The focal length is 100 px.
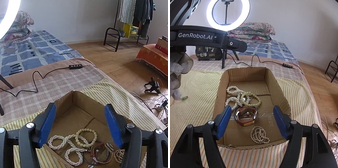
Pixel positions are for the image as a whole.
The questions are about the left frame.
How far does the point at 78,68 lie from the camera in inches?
20.35

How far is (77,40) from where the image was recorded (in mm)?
1748

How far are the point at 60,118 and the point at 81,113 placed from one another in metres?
0.065

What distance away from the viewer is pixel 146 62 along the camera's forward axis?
1381 mm

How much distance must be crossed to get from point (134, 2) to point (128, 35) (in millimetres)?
757

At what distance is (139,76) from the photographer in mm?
1170

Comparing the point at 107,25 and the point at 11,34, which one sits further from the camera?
the point at 107,25

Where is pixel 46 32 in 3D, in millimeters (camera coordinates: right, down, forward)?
(-473, -655, 1137)

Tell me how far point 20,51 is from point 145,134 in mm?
842

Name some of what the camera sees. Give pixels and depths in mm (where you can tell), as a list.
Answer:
- red-strapped watch (102,154): 216 mm
- open cardboard box (84,100): 298 mm
- pale green bead bracelet (87,136)

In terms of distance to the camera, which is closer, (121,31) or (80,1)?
(80,1)

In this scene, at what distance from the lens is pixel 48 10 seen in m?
1.144

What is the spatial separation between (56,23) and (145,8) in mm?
1732

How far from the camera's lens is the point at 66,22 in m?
1.428

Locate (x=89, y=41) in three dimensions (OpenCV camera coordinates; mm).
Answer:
(114, -835, 1912)

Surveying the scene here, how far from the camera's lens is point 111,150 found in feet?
0.666

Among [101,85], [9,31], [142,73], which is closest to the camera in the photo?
[101,85]

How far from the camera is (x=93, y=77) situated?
470 millimetres
